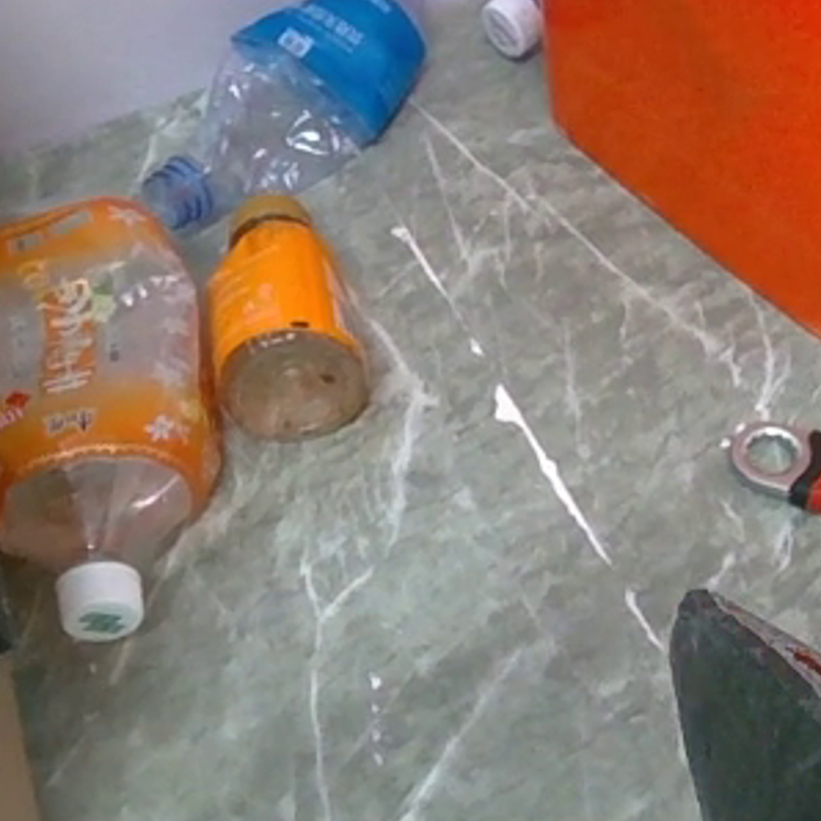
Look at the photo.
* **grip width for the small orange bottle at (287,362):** 5.5 centimetres.
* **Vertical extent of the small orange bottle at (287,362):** 6.1 centimetres.
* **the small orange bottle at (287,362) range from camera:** 48.3 centimetres.
